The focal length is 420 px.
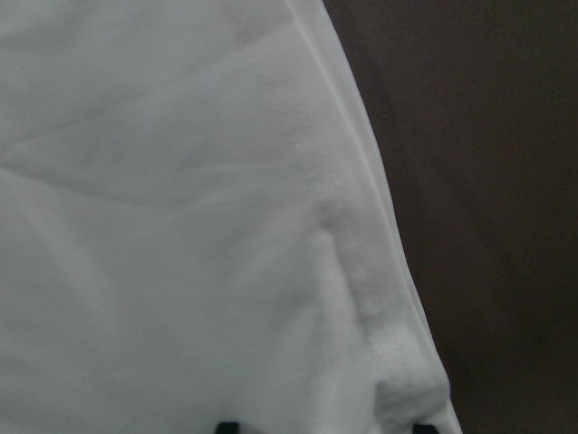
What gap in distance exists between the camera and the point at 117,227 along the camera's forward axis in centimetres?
14.2

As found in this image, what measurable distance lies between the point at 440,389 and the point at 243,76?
0.12m

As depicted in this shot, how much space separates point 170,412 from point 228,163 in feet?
0.28

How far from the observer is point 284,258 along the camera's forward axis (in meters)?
0.14

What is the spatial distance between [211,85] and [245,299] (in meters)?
0.07

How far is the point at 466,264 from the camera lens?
0.14 m

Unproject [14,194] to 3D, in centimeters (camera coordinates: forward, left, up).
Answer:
(14.3, 9.3, 0.8)

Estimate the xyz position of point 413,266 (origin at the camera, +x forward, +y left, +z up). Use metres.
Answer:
(0.144, -0.043, -0.017)

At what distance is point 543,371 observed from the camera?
0.14 meters

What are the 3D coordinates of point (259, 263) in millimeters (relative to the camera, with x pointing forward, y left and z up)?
(142, 10, -16)

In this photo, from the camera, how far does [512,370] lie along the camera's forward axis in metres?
0.14

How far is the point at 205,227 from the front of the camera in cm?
14.3

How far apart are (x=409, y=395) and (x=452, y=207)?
0.212 ft

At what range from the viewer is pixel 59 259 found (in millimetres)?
141

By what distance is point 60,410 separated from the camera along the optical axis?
137mm

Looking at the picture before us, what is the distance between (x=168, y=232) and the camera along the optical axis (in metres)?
0.14

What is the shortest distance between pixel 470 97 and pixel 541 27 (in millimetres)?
37

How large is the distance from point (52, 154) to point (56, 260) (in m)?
0.04
